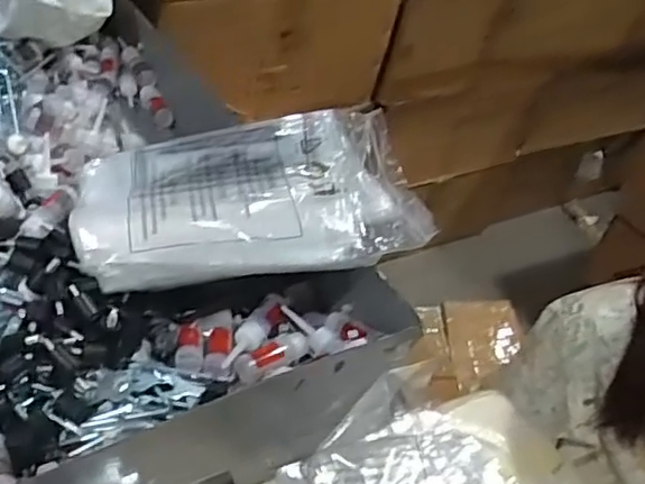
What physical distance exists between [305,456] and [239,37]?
2.786ft

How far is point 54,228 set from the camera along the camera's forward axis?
628 mm

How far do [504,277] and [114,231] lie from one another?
4.638 ft

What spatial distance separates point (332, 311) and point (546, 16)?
120.4cm

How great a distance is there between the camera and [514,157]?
203.8cm

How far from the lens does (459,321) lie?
1.371 meters

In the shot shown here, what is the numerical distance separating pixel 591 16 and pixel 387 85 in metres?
0.577

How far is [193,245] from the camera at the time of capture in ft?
1.967

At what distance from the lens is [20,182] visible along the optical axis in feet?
2.246

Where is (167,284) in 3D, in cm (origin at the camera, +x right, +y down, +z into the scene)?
(-13.8, 3.8, 60.0)

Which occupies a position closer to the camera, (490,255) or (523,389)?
(523,389)

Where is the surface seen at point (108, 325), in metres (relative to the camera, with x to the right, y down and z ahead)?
(-0.188, 0.073, 0.582)

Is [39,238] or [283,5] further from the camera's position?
[283,5]

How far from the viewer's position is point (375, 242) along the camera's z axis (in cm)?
62.8

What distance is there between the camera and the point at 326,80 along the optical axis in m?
1.413

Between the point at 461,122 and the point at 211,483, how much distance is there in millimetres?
1331

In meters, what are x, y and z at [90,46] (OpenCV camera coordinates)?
(-0.348, -0.293, 0.997)

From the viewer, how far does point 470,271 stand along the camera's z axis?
6.699ft

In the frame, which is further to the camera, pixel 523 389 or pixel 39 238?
pixel 523 389

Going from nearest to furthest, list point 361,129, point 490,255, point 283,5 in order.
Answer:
point 361,129 → point 283,5 → point 490,255

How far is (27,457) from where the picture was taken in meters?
0.471

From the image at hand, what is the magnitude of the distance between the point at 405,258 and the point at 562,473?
4.598 ft

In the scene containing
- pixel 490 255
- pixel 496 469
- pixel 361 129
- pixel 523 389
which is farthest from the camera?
pixel 490 255
